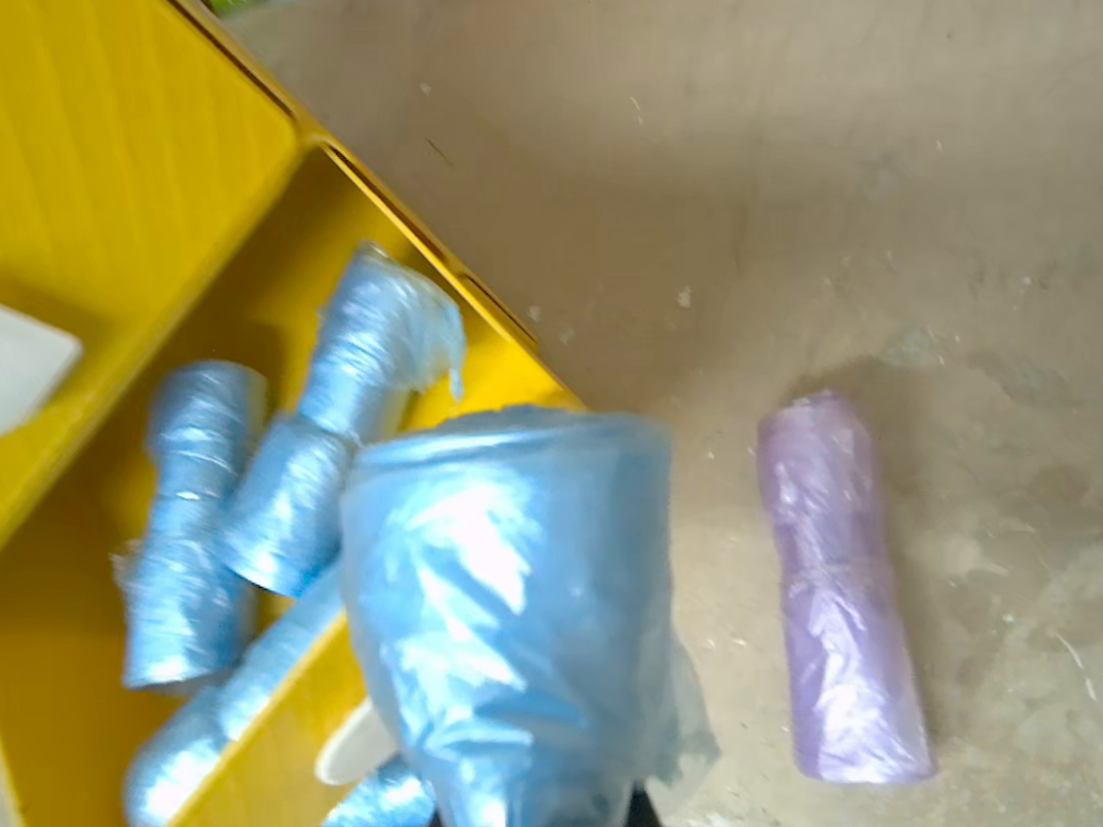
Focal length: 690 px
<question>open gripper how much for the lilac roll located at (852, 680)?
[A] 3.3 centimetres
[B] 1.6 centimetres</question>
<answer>[A] 3.3 centimetres</answer>
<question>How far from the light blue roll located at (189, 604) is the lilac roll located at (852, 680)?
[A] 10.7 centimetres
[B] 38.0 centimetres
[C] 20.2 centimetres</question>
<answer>[C] 20.2 centimetres</answer>
